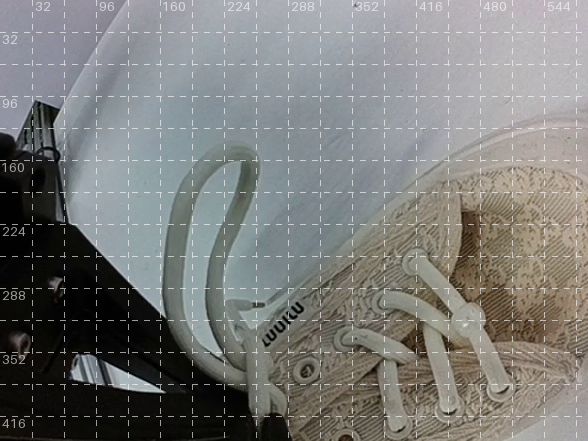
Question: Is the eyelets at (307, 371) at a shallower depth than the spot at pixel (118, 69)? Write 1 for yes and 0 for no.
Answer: 1

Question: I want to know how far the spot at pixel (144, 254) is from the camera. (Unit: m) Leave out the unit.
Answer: 0.289

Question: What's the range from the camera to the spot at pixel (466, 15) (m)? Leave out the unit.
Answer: 0.171

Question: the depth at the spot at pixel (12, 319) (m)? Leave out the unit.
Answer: 0.077

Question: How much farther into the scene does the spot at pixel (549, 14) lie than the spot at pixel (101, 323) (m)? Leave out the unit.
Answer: 0.036

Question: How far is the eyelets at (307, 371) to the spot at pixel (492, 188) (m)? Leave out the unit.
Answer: 0.078

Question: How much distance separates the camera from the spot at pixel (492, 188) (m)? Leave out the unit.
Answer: 0.109

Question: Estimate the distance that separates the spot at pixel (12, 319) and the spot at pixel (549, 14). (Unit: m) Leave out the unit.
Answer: 0.235

